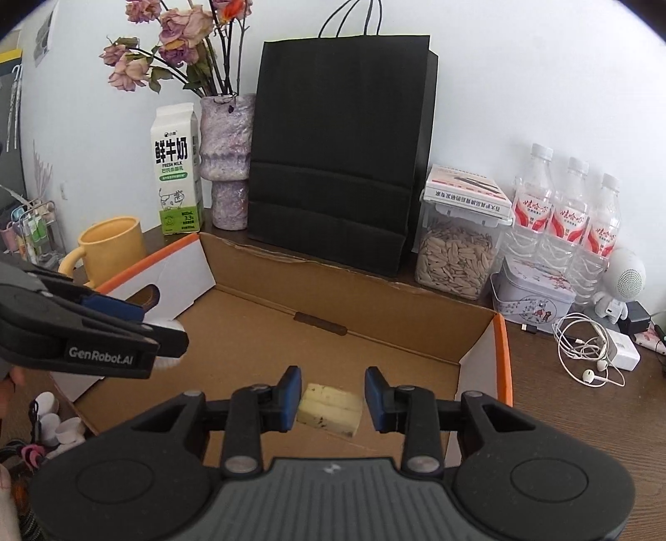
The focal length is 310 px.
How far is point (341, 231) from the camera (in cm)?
42.1
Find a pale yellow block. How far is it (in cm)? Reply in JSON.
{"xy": [330, 410], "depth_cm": 13.0}
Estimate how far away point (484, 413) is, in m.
0.075
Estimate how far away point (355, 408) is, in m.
0.131
